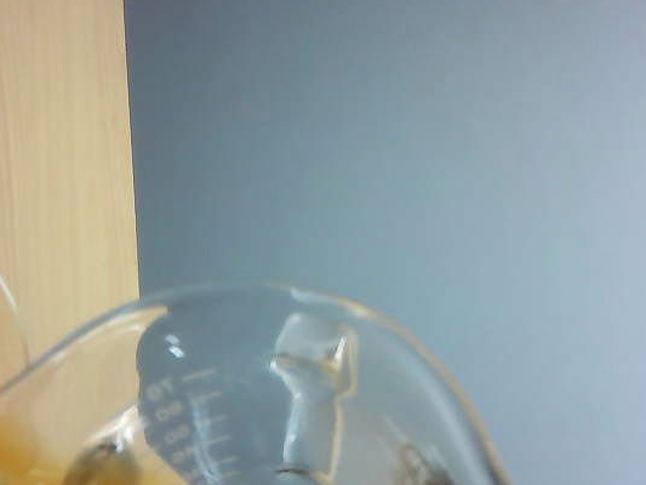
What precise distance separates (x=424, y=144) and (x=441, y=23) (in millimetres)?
134

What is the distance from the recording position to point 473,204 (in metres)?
0.646

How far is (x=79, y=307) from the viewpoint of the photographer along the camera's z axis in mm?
450

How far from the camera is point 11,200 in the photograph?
38.5cm

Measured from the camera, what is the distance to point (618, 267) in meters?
0.628

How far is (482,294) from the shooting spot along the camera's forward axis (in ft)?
2.143

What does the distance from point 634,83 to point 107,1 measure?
54.2 centimetres

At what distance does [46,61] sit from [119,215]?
146mm

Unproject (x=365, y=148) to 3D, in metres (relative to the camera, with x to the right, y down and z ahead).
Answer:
(0.051, -0.113, 0.663)

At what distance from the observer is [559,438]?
662mm

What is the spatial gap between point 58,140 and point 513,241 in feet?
1.588

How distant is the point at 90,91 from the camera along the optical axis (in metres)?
0.485

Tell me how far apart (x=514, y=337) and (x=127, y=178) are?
464 millimetres

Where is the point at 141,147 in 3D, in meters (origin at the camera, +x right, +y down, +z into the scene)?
(-0.234, -0.123, 0.710)

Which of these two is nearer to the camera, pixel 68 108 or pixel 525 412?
pixel 68 108

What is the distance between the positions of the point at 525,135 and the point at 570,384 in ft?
0.963

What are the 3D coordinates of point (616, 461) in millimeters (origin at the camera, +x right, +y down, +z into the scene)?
(345, 257, 654)

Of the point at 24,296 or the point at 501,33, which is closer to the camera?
the point at 24,296

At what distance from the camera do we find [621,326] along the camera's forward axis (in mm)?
638

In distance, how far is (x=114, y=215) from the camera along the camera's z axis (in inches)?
20.01
